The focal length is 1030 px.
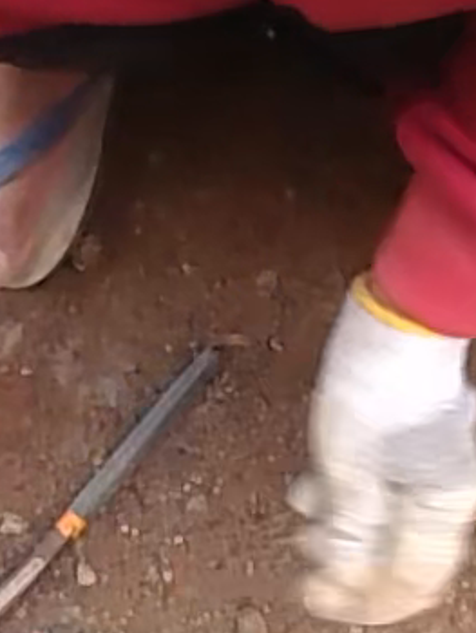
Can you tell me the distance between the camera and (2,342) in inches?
21.72

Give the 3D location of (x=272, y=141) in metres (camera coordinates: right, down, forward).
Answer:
(0.020, -0.100, 0.589)

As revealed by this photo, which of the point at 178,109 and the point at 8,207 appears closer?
the point at 8,207

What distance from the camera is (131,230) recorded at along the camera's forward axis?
1.854 ft

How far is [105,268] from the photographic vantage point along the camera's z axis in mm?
560

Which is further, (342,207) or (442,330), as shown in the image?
(342,207)

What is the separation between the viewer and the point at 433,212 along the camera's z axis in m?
0.389

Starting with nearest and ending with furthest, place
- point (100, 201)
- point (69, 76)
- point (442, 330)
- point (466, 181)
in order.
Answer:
point (466, 181), point (442, 330), point (69, 76), point (100, 201)

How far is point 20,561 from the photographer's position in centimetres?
53.7

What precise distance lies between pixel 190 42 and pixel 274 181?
3.77 inches

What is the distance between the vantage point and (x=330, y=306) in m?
0.569

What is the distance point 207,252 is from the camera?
57.0 centimetres

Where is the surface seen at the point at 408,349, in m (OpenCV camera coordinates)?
(0.067, 0.013, 0.409)

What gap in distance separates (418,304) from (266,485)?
0.185 meters

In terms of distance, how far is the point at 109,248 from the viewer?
56.1 centimetres

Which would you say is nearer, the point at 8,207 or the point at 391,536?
the point at 391,536

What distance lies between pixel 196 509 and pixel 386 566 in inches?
5.73

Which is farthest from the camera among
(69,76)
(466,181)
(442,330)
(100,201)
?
(100,201)

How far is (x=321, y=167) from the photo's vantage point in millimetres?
587

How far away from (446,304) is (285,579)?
0.215 m

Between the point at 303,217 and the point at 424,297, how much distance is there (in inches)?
7.58

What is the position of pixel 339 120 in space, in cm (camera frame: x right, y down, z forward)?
(5.8, -11.4, 59.2)

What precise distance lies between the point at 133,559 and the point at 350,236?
21.3 cm
